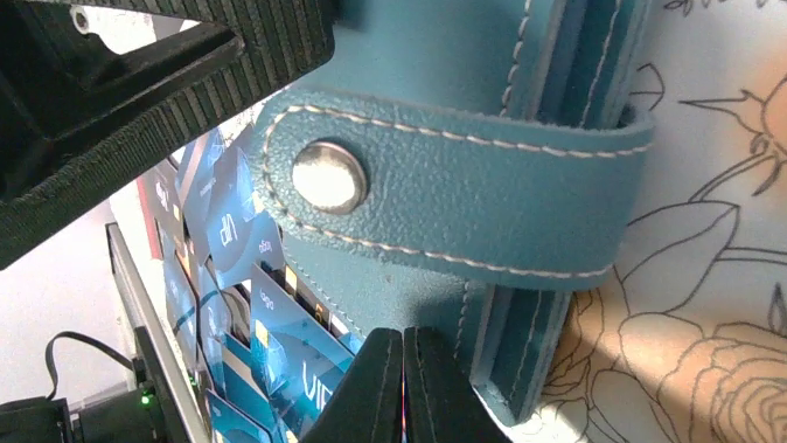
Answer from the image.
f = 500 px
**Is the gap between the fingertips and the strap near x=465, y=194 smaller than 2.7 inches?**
Yes.

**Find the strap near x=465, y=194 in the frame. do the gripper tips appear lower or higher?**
Lower.

